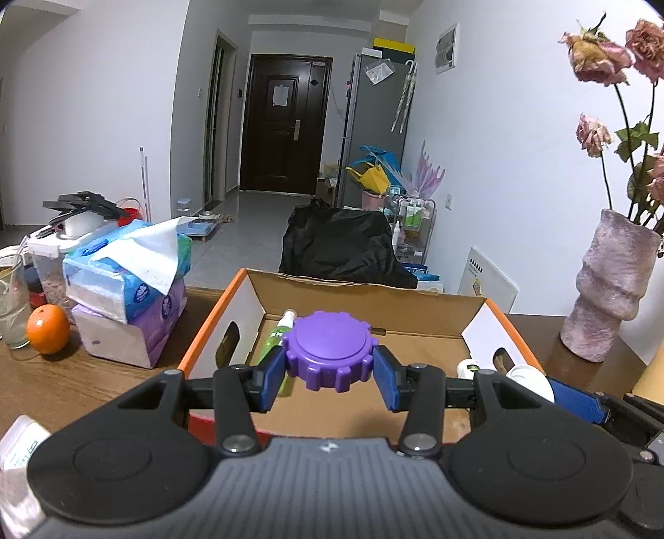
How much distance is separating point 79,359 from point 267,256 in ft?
7.115

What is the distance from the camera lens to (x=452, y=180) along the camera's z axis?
5.347ft

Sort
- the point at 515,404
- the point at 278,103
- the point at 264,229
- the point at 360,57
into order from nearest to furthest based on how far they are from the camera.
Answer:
the point at 515,404
the point at 360,57
the point at 264,229
the point at 278,103

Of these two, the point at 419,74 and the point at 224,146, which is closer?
the point at 419,74

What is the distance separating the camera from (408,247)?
1980 mm

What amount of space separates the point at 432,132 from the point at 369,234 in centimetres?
110.3

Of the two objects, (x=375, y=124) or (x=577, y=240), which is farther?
(x=375, y=124)

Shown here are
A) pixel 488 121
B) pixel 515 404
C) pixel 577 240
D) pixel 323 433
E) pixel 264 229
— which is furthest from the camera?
pixel 264 229

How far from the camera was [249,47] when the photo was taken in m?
3.467

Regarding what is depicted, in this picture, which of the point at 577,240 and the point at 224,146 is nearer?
the point at 577,240

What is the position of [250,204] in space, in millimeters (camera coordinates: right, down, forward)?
(-1000, -900, 3718)

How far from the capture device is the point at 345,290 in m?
0.386

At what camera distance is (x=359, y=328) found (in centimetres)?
16.4

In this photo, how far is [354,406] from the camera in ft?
0.960

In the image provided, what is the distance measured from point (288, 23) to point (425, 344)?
458.4cm

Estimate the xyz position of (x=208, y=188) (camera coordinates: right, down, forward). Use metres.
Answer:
(-1.424, -1.026, 3.313)

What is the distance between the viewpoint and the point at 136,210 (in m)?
2.284

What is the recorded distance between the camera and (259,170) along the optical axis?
4.333m

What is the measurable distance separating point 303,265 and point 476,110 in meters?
1.199

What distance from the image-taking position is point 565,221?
74.7 centimetres

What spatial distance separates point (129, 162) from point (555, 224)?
2.888 m

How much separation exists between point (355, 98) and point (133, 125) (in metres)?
1.953

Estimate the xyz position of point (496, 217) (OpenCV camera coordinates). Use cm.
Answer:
(70.5, -25.4, 116.9)
